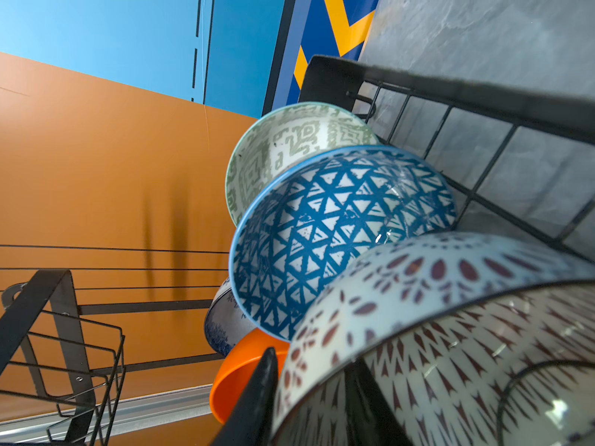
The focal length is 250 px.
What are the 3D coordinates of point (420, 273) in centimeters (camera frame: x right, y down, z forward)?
(2.7, 1.0, 5.3)

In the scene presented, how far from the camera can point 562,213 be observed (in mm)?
99

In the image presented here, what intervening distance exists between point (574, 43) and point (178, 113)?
12.18 inches

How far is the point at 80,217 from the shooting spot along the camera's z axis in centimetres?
31.7

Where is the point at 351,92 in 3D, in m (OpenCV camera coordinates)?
(0.047, -0.104, 0.207)

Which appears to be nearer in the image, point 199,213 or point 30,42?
point 30,42

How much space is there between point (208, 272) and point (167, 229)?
10.0 cm

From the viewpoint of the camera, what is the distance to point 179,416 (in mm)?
585

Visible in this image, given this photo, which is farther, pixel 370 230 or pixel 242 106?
pixel 242 106

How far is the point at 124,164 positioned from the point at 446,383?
13.73 inches

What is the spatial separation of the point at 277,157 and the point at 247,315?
10.6 cm

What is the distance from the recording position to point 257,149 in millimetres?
173

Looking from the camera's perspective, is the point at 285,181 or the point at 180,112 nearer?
the point at 285,181

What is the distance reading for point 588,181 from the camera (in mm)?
92

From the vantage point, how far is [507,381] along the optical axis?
0.101 m

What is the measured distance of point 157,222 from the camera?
13.61 inches

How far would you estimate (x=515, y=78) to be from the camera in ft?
0.391

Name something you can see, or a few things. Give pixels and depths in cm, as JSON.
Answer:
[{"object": "white lattice-patterned bowl", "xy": [464, 346], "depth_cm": 11.5}]
